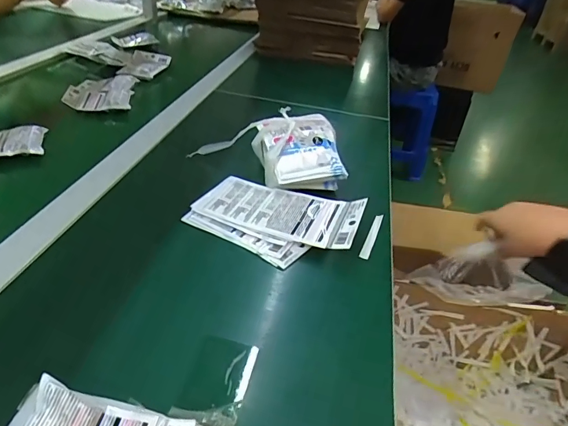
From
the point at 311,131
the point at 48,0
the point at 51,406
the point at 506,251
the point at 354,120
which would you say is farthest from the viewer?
the point at 48,0

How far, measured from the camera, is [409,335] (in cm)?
103.7

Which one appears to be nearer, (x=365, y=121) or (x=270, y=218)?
(x=270, y=218)

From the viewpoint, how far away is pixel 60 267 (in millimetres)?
590

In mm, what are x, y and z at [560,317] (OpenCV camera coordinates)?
(600, 227, 921)

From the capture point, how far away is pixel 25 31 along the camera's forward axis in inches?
49.85

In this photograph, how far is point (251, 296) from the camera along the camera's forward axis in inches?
24.15

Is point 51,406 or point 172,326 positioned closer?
point 51,406

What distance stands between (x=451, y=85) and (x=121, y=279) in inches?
86.56

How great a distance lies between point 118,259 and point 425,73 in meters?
1.874

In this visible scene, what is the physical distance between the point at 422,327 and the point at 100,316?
74.8 cm

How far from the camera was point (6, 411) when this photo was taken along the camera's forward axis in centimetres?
56.5

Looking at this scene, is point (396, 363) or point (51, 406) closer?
point (51, 406)

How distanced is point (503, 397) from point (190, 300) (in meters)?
0.891

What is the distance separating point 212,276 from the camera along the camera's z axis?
0.607 m

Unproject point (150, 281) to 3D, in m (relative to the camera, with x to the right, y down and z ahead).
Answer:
(-0.205, 0.105, 0.610)

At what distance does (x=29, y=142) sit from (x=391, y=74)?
174.5 cm

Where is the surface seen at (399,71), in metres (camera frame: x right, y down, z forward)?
(0.548, -0.679, 1.984)

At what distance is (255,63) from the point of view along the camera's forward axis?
1117 mm

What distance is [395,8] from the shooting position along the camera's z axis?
167.6 cm

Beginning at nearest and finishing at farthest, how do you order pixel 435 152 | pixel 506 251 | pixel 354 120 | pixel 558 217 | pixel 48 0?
pixel 558 217, pixel 506 251, pixel 354 120, pixel 48 0, pixel 435 152

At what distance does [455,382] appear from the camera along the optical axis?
1.069 meters

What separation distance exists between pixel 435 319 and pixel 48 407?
2.920 ft
